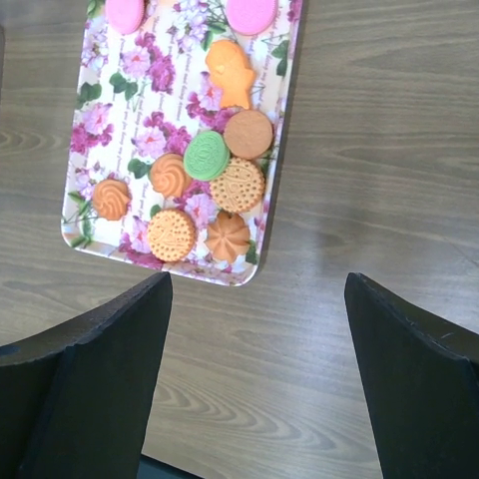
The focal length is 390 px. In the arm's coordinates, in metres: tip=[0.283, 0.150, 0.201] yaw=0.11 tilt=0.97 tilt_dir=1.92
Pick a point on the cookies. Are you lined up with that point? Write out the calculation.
Cookies: at (206, 155)
Where the gripper would land, going straight down: (329, 270)
Error right in the image ≈ -0.099 m
Error up in the image ≈ 0.097 m
Image right, in the arm's axes = (cos(yaw), sin(yaw)) = (cos(0.11), sin(0.11)) = (0.994, 0.110)
Image up, in the arm's axes = (-sin(yaw), cos(yaw)) = (-0.110, 0.994)
Move = error right · image right + error up · image up = -0.099 · (0.994, 0.110) + 0.097 · (-0.110, 0.994) = (-0.109, 0.086) m
New position = tip + move = (0.283, 0.150) + (-0.109, 0.086) = (0.174, 0.236) m
Distance to move = √((-0.109)² + 0.086²) = 0.139 m
Lined up (within 0.02 m)? 0.139 ≥ 0.02, so no
